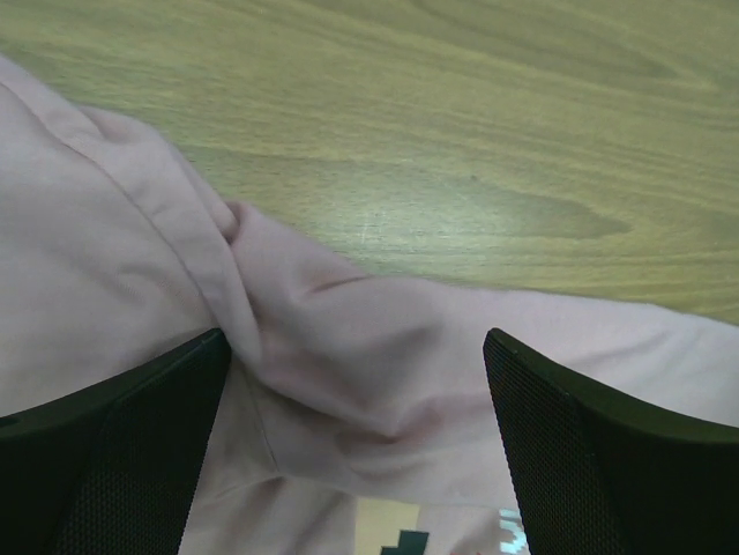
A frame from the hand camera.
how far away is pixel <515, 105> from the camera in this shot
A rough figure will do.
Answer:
19 cm, roughly.
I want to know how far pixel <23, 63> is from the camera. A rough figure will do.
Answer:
I'd say 13 cm.
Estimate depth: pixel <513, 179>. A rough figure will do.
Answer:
Somewhere near 20 cm.
